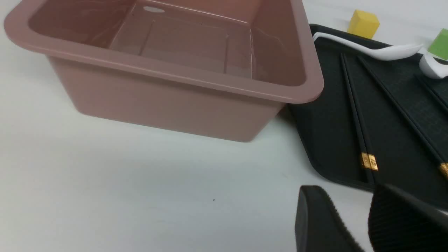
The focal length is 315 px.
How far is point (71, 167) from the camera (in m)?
0.240
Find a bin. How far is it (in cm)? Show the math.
Pixel: (175, 94)
Edges: (54, 71), (321, 71)
Size in pixels = 321 - 54 = 267 px
True size: about 19.7 cm
Distance from the camera = focal length * true size / size in pixels = 315 * 19.7 / 267 = 23.2 cm
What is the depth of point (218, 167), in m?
0.271
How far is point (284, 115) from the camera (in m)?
0.342
